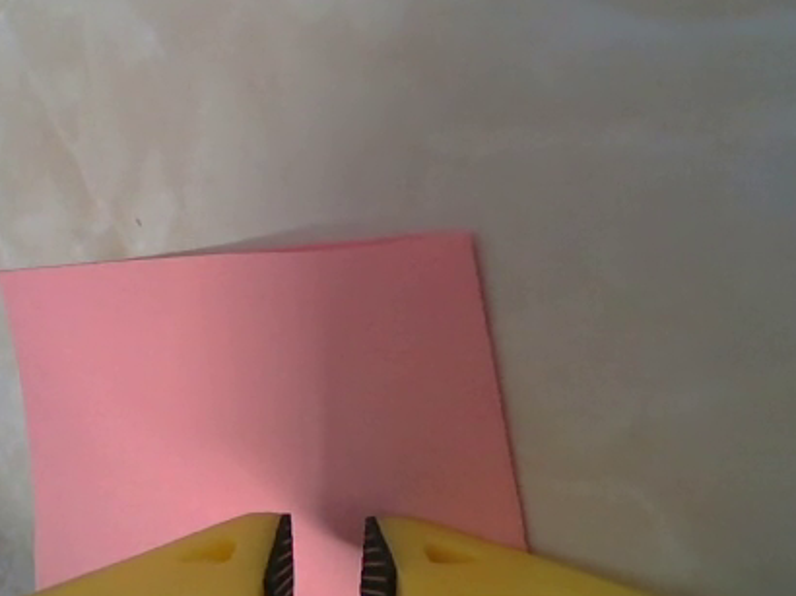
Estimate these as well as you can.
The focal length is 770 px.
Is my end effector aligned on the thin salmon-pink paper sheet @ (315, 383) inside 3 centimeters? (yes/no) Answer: Yes.
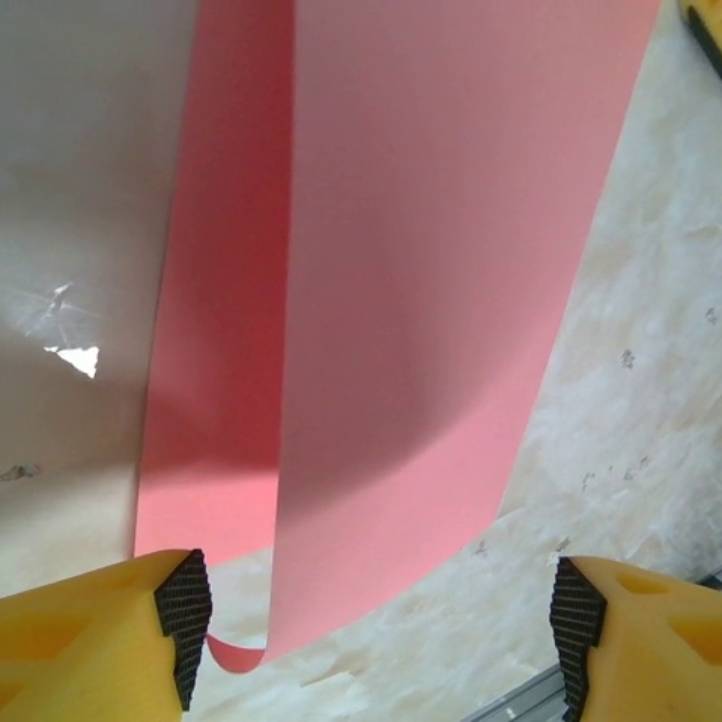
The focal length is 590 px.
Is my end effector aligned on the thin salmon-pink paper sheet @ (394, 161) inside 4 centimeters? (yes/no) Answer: No.
